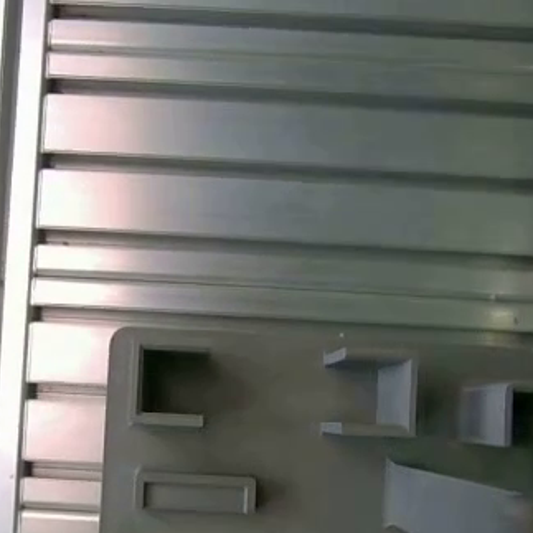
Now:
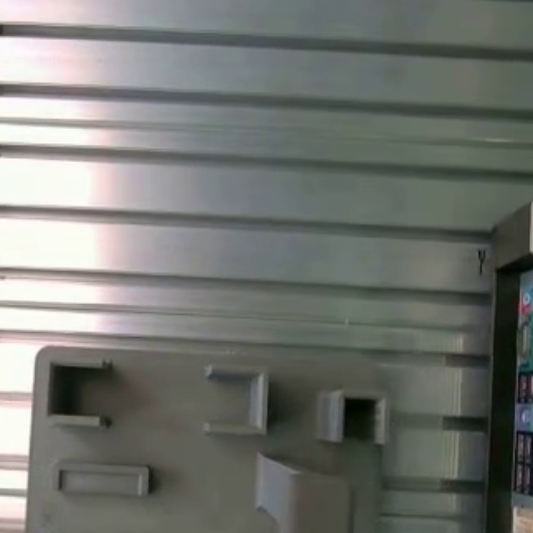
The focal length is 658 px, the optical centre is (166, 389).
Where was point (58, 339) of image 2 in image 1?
[138, 319]
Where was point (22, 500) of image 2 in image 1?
[92, 518]
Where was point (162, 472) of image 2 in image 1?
[270, 484]
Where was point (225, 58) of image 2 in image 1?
out of view
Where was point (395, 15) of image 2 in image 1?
out of view
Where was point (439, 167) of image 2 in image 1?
out of view
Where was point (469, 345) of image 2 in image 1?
out of view
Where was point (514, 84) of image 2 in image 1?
out of view
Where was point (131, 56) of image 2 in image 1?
out of view
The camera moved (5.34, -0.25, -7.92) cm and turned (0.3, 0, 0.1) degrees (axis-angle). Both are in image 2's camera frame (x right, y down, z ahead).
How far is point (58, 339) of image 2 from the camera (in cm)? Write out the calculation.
Match in image 1: (138, 319)
Lens distortion: small
Without the rotation = (138, 319) rotated by (-0.3, 0, -0.1) degrees = (138, 323)
Disparity in x = 138 - 58 = 80 px
Pixels from centre = 138 - 166 = -28 px
Depth = (focal length * move right - pixels from centre * move ahead) / disparity = (658 * 5.34 - (-28) * (-7.92)) / 80 = (3513.72 - 221.76) / 80 = 3291.96 / 80 = 41.1 cm
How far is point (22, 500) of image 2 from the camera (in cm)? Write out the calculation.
Match in image 1: (92, 518)
Lens distortion: small
Without the rotation = (92, 518) rotated by (-0.3, 0, -0.1) degrees = (92, 522)
Disparity in x = 92 - 22 = 70 px
Pixels from centre = 92 - 166 = -74 px
Depth = (focal length * move right - pixels from centre * move ahead) / disparity = (658 * 5.34 - (-74) * (-7.92)) / 70 = (3513.72 - 586.08) / 70 = 2927.64 / 70 = 41.8 cm
